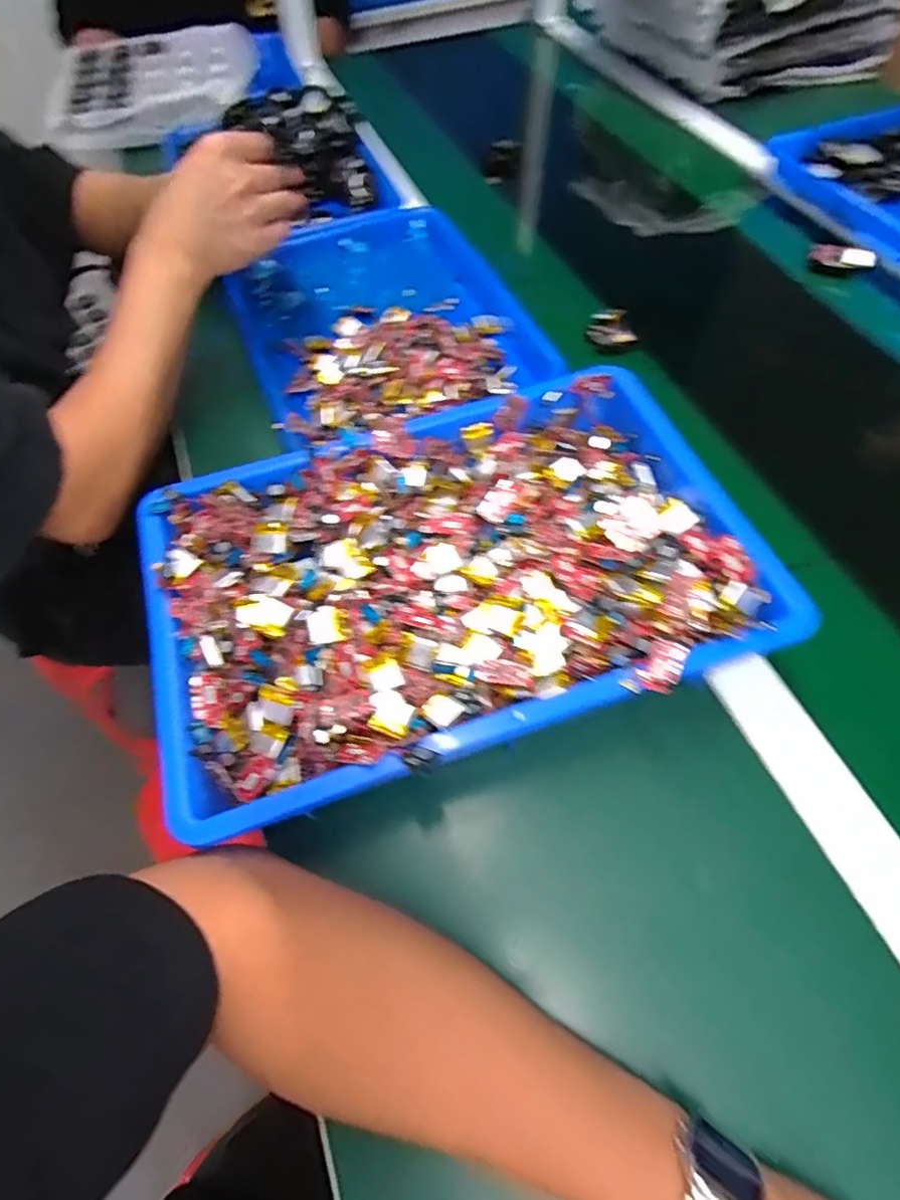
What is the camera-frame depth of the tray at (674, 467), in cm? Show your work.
Edge pixels: (164, 813), (805, 587)
True span across the line of sight ≈ 45.0 cm
Span in the image = sqrt((805 - 164)^2 + (813 - 587)^2) = 680 px
Focal length ≈ 590 px
Depth = focal length * true span / span in the image = 590 * 45.0 / 680 = 39.0 cm
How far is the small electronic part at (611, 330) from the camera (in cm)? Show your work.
Edge pixels: (583, 334), (636, 334)
True span across the line of sight ≈ 5.1 cm
Span in the image = 636 - 583 = 53 px
Depth = focal length * true span / span in the image = 590 * 5.1 / 53 = 56.8 cm
